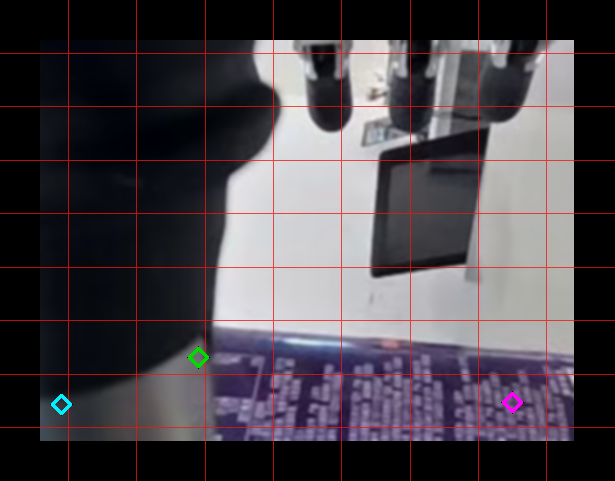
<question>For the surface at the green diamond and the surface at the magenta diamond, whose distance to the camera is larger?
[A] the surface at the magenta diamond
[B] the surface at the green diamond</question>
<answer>[A]</answer>
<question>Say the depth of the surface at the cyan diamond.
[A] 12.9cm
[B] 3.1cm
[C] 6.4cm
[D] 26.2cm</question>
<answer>[C]</answer>
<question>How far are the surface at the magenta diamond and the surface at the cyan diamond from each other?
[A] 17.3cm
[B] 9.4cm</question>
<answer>[B]</answer>
